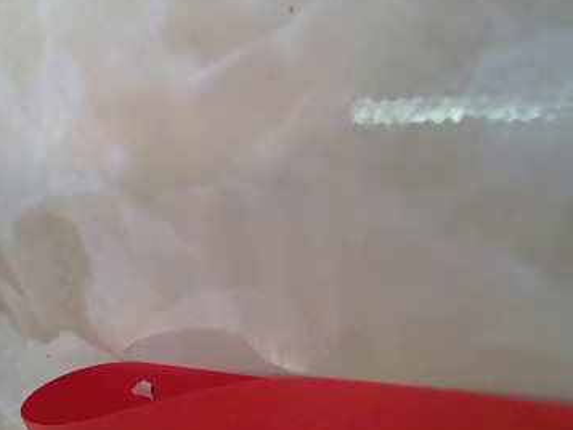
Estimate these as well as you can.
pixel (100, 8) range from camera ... 0.086 m
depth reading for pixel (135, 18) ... 0.082 m
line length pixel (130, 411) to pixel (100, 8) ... 0.059 m
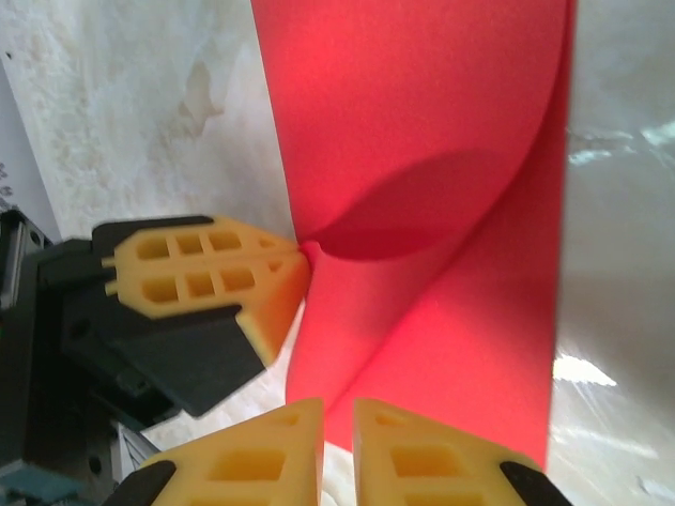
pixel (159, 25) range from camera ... 0.199 m
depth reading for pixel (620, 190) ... 0.080 m
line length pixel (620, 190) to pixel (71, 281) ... 0.137 m
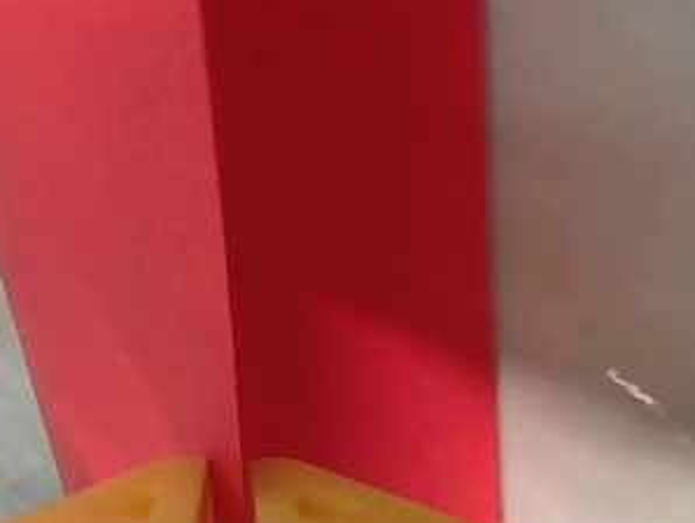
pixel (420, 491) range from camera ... 0.107 m
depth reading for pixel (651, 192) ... 0.086 m
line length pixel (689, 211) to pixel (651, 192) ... 0.003 m
